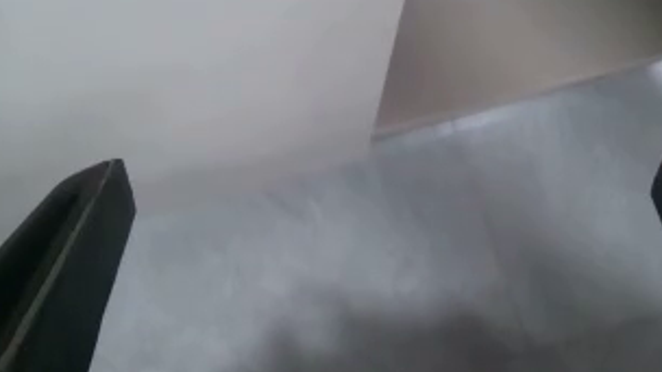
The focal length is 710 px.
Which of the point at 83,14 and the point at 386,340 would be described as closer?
the point at 83,14

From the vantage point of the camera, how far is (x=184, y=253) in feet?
2.383

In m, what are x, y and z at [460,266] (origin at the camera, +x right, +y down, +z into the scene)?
(0.135, 0.085, 0.735)

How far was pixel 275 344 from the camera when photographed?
70.9 centimetres

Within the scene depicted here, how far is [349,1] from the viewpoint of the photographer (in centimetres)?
37.1

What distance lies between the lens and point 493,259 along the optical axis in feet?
2.417

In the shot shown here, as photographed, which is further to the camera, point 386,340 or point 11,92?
point 386,340

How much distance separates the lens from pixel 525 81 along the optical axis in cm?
65.6

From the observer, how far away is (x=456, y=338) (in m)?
0.715

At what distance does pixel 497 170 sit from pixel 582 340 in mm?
198

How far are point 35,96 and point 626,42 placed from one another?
21.16 inches

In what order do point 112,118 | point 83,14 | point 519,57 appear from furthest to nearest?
1. point 519,57
2. point 112,118
3. point 83,14

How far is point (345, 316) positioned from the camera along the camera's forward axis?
718 millimetres

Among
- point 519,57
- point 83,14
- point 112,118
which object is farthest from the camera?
point 519,57

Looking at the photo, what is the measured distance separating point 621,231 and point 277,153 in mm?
399

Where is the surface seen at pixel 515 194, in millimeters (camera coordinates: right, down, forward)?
(197, 10, 755)

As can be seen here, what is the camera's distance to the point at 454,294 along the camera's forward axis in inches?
28.60

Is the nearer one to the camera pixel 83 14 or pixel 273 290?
pixel 83 14

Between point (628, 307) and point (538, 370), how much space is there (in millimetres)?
117

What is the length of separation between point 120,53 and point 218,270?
16.09 inches

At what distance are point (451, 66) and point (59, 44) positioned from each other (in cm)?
41.2

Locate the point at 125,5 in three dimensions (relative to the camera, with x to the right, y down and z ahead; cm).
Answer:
(-8.8, -7.7, 30.6)

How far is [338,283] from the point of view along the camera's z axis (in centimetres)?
72.6
